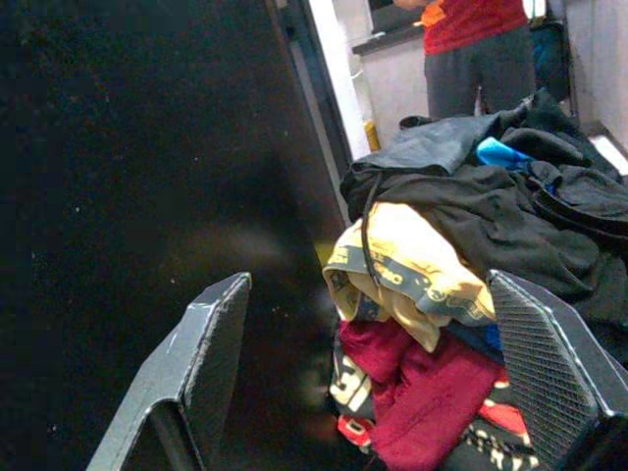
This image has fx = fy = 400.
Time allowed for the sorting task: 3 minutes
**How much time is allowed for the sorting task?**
The sorting task is allowed 3 minutes.

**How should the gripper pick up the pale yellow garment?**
Pinch a loose fold and lift slowly.

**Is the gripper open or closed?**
The gripper is open.

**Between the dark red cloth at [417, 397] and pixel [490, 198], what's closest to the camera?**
pixel [490, 198]

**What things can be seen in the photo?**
There is a pile of clothes, a large dark panel, two gripper fingers, and a person standing in the background.

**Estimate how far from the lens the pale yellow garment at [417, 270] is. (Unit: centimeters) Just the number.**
32.4

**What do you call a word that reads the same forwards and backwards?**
It is called a palindrome.

